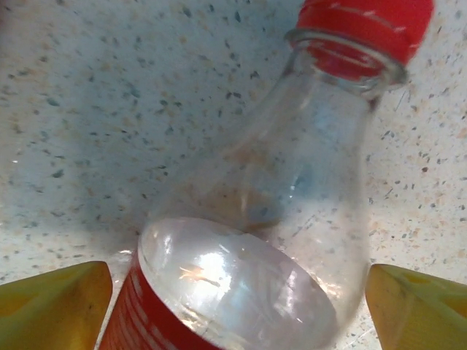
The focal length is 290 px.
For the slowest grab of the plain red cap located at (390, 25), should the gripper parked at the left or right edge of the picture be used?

left

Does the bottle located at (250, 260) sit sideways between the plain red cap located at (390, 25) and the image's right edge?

no

